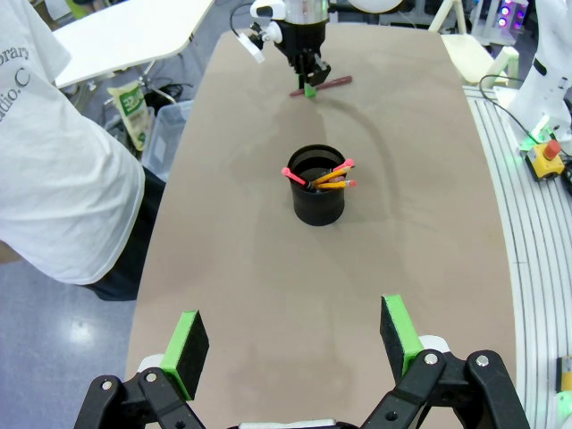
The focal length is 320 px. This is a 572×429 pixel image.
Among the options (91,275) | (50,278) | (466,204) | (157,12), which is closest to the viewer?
(466,204)

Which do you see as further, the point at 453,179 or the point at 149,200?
the point at 149,200

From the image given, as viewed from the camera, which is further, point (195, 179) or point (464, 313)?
point (195, 179)

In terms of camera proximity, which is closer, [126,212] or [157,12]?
[126,212]

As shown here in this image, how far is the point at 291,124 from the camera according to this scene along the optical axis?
1.991 ft

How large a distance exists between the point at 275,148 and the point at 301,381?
396 mm

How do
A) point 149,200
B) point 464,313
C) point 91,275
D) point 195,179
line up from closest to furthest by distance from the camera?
point 464,313
point 195,179
point 91,275
point 149,200

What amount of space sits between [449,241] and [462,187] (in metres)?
0.111

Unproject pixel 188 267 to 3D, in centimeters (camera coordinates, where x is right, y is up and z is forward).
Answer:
(-16.0, -7.4, 50.2)

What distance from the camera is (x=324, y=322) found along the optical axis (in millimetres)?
442

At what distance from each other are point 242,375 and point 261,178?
1.066 feet

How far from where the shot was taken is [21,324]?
1.489 m

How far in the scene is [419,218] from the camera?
0.493 metres

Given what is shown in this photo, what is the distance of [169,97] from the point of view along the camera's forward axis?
1.942 meters

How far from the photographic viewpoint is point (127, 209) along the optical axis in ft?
2.084

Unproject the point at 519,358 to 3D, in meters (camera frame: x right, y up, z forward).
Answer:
(0.452, -0.268, 0.477)

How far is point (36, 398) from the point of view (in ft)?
4.186

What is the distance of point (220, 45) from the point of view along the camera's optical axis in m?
0.769

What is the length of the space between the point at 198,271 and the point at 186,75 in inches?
86.19

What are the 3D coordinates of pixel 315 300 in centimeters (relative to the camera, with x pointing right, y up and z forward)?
(3.9, -11.4, 45.7)

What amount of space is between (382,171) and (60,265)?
657 millimetres

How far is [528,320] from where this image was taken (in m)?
0.506

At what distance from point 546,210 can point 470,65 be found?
0.610m
